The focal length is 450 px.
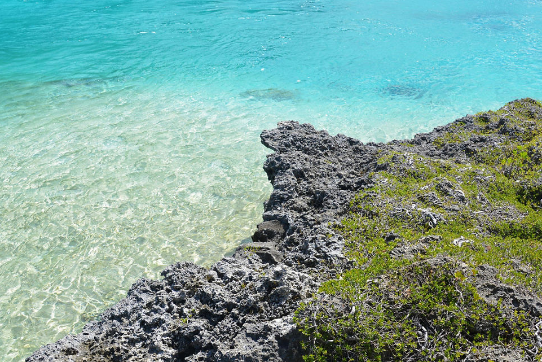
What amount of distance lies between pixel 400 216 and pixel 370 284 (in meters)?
1.36

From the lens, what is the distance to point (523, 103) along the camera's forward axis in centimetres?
845

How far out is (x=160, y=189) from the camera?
33.1 feet

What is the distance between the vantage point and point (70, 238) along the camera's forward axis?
8669 millimetres

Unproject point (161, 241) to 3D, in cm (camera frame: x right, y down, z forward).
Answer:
(-207, 116, 851)

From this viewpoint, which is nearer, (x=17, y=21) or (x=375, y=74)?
(x=375, y=74)

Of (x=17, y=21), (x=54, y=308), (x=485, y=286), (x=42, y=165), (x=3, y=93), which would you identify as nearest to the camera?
(x=485, y=286)

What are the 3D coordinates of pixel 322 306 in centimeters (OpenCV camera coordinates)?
(48, 117, 409)

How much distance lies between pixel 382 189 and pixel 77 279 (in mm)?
5345

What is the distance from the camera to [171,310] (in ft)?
16.2

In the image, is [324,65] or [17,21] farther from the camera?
[17,21]

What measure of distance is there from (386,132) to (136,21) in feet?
53.6

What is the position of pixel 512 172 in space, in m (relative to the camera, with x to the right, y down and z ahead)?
(3.53, -0.12, 6.46)

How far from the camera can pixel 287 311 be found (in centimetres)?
429

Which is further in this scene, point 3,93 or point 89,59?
point 89,59

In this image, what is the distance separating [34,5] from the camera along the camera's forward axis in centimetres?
2687

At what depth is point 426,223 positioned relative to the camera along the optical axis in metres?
5.27

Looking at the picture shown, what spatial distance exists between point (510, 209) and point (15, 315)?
744 cm

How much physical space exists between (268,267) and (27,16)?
25.5 meters

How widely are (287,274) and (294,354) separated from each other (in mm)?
879

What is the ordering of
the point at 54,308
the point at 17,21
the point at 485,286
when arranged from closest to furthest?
the point at 485,286, the point at 54,308, the point at 17,21

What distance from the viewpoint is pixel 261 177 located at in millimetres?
10650

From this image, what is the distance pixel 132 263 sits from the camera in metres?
8.03
